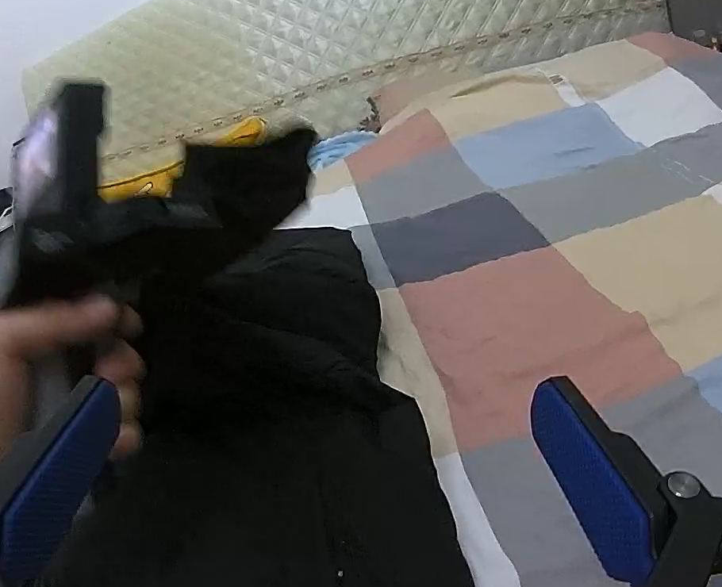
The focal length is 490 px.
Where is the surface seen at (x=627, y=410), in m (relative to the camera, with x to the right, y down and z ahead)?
(0.188, 0.087, 0.301)

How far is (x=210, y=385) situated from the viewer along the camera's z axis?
1.170 ft

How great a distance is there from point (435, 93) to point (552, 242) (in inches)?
18.73

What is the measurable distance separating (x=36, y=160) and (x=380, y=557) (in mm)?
271

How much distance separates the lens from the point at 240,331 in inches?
14.60

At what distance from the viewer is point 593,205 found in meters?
0.539

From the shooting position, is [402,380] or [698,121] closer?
[402,380]

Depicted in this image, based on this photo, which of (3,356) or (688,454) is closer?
(3,356)

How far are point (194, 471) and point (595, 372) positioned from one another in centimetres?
30.0

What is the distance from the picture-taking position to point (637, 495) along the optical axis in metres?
0.072

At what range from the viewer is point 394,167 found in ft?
2.545

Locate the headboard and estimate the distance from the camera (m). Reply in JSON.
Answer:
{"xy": [370, 9], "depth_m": 0.950}

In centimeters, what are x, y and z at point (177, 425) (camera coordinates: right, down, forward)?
(-14.3, 10.8, 35.9)

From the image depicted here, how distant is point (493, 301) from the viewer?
1.501ft

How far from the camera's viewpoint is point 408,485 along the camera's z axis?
0.262 meters

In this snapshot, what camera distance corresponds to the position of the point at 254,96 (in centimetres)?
106.5

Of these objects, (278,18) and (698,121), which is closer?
(698,121)

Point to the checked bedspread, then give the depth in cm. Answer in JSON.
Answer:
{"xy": [608, 271], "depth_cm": 43.7}

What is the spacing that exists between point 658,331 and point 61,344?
0.410 metres
